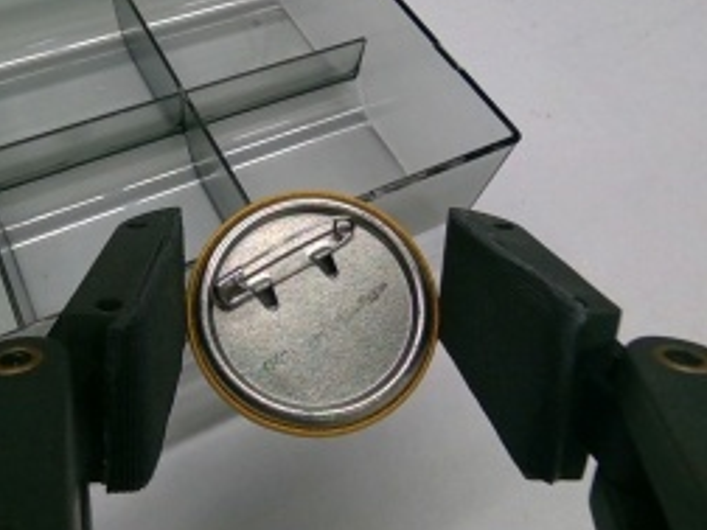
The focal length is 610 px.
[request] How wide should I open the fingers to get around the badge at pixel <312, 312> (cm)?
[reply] 4.0 centimetres
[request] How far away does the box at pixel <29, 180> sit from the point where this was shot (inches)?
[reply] 6.7 inches
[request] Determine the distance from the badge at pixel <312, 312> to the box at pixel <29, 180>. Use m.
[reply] 0.107 metres
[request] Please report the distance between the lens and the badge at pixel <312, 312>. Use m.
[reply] 0.099 metres
